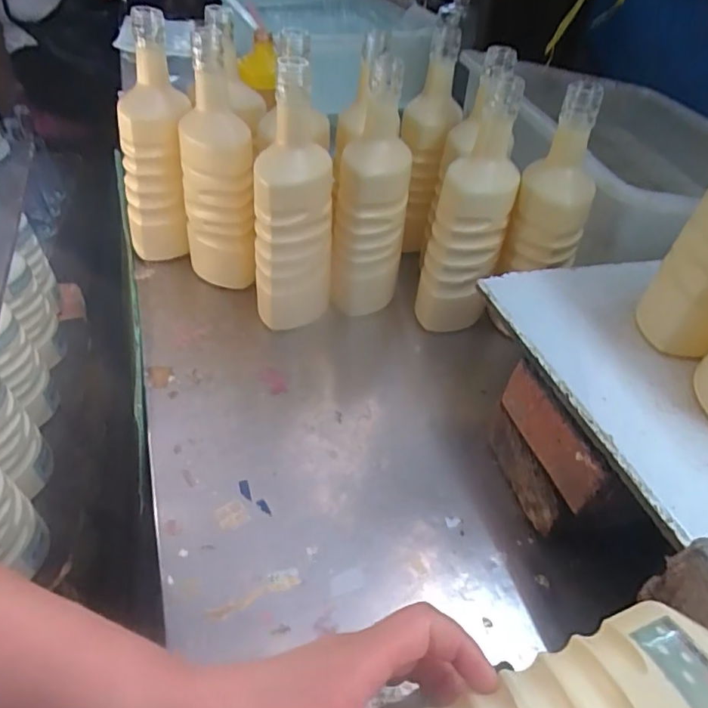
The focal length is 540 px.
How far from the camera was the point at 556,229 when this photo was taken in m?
0.507

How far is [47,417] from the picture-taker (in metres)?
0.746

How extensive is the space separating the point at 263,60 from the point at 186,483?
0.484 meters

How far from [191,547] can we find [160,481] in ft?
0.215

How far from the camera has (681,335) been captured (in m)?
0.407

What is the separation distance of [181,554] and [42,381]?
47.7 centimetres

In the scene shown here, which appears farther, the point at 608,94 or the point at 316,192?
the point at 608,94

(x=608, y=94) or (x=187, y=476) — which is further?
(x=608, y=94)

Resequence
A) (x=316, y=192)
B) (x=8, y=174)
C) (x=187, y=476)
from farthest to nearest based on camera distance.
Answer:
(x=8, y=174)
(x=316, y=192)
(x=187, y=476)

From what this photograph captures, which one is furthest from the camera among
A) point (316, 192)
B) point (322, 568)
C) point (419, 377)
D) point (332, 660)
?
point (419, 377)

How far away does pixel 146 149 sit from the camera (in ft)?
1.804

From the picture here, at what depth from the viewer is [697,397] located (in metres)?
0.386

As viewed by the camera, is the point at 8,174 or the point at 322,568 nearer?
the point at 322,568

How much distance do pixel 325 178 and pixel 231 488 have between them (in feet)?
0.925

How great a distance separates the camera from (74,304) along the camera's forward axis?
93.5 cm

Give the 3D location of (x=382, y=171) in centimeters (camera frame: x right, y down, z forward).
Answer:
(2.7, -17.1, 50.2)

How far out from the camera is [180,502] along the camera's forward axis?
0.422 metres

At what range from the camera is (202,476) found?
0.441 meters

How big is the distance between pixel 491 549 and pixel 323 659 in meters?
0.222

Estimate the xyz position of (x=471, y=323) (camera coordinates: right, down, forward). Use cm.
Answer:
(13.2, -3.4, 60.3)

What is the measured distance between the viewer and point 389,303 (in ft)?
2.045

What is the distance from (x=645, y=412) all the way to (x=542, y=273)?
165 mm

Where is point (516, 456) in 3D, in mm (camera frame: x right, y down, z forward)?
(135, 85, 444)
